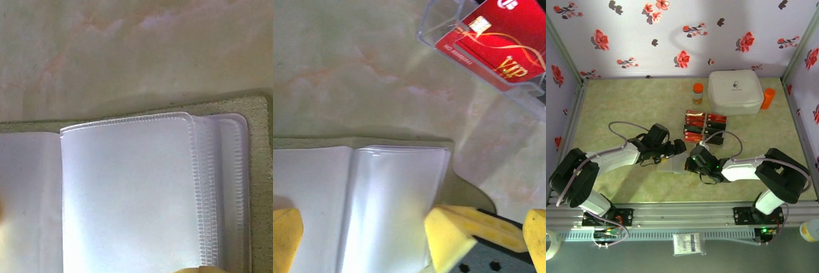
<question>What's the z-distance of the spot at column 82, row 62 from the camera?</question>
<answer>14.6 centimetres.</answer>
<question>How far is it from the spot at column 257, row 22 over to the spot at column 108, row 89?</question>
<answer>6.3 centimetres.</answer>
<question>Compared with the spot at column 166, row 22, is the spot at column 250, row 74 farther from the camera?</question>
<answer>No.</answer>
<question>Nearer to camera: the spot at column 181, row 51, or the spot at column 108, row 89?</question>
<answer>The spot at column 181, row 51.</answer>
